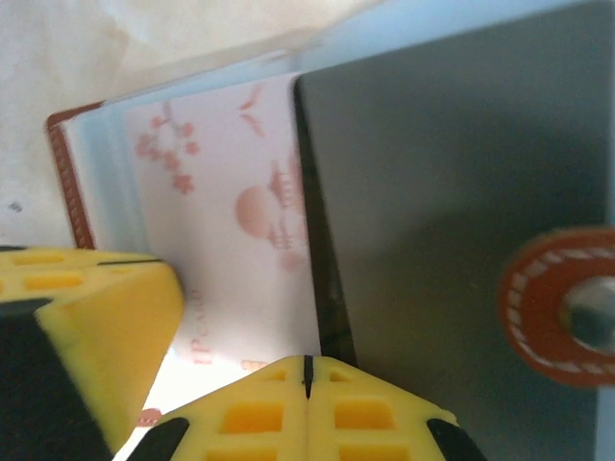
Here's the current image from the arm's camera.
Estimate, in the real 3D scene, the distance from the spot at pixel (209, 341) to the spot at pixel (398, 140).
7.3 centimeters.
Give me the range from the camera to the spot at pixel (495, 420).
7.8 centimeters.
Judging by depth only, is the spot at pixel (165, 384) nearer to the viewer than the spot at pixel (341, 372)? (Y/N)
N.
